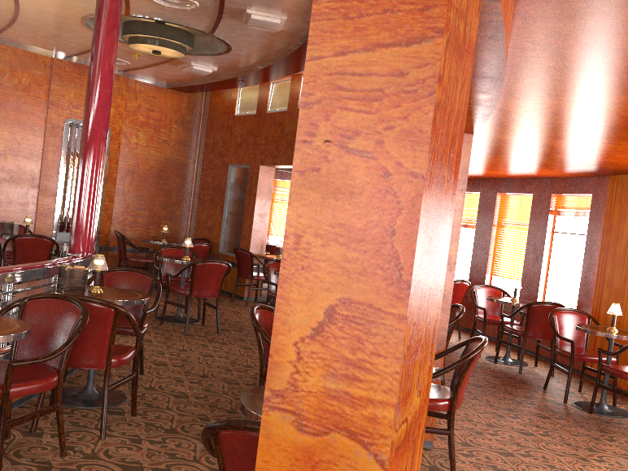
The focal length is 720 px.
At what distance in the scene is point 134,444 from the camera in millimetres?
4114

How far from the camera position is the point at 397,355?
52.1 inches

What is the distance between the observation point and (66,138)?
10583 millimetres

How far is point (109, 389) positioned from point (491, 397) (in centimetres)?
353

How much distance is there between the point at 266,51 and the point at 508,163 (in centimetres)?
304

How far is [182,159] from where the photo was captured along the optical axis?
12.3 meters

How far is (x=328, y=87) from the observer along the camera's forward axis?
1385 mm

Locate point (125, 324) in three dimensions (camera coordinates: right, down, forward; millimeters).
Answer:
(-1375, 650, 5347)

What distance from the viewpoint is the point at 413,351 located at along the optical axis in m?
1.41

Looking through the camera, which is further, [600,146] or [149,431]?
[600,146]

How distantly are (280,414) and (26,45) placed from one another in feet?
32.3

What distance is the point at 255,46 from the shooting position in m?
8.17

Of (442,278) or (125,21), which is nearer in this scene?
(442,278)

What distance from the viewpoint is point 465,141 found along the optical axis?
4593 millimetres

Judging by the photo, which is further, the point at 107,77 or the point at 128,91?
the point at 128,91

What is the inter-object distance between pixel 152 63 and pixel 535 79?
7.45 metres

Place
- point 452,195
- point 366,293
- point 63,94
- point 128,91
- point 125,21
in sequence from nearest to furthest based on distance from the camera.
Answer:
point 366,293, point 452,195, point 125,21, point 63,94, point 128,91

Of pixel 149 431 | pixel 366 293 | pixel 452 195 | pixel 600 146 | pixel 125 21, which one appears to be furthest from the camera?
pixel 125 21

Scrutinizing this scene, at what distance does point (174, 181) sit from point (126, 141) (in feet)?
3.67

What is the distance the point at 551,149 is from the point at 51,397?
4458 mm

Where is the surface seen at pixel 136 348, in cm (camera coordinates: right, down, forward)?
(-112, 71, 459)

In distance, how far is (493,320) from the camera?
841cm

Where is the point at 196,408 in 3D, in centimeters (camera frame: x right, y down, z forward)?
(-80, 118, 496)
